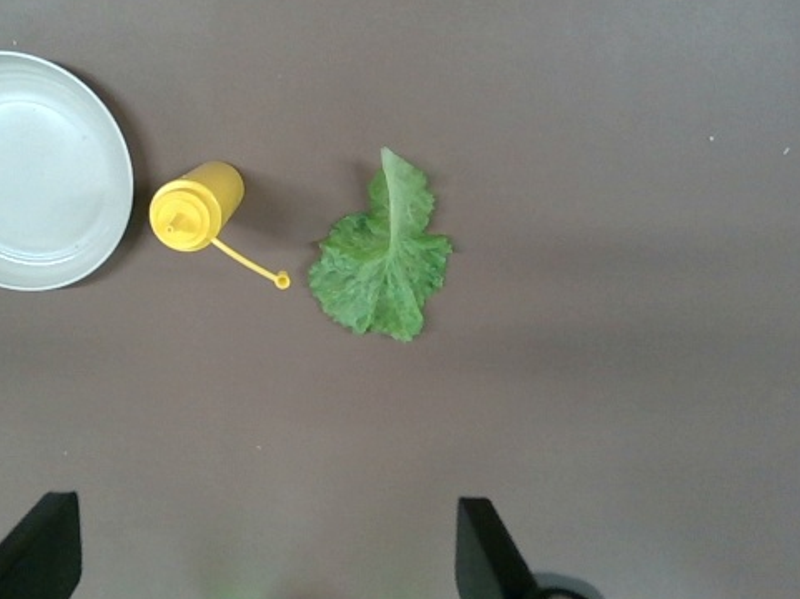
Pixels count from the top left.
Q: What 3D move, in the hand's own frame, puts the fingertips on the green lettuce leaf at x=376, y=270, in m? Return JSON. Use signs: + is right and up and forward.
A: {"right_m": 0.066, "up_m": 0.020, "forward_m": 0.395}
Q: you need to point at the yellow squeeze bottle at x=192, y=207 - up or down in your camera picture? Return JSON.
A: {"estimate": "up"}
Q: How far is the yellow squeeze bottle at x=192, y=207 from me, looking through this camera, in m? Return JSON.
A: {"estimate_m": 0.408}
